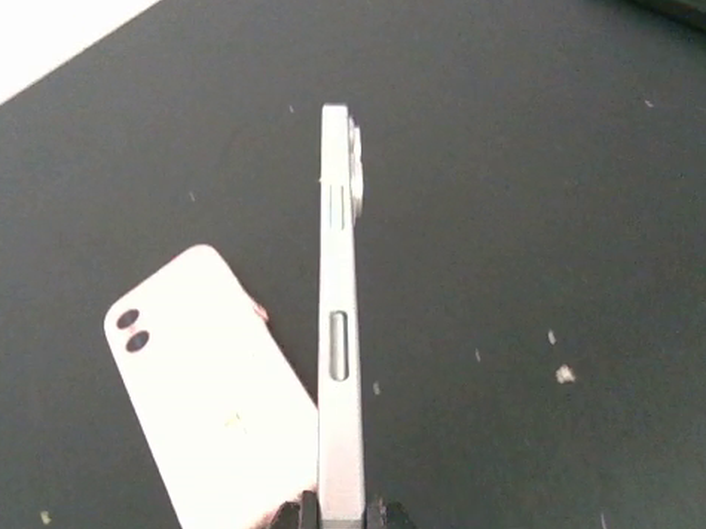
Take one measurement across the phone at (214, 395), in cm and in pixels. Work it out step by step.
Physical size ≈ 7.6 cm
Edges: (143, 431), (286, 360)
Size in pixels = √((286 - 143)² + (431 - 360)²) = 160 px
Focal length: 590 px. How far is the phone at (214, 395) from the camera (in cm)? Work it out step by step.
Distance from the camera = focal length × physical size / size in pixels = 590 × 7.6 / 160 = 28.0 cm
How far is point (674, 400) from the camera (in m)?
0.220
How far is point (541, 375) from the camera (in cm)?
24.1
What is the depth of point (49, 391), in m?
0.324
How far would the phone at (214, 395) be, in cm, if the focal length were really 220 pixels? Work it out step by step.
Distance from the camera = focal length × physical size / size in pixels = 220 × 7.6 / 160 = 10.4 cm
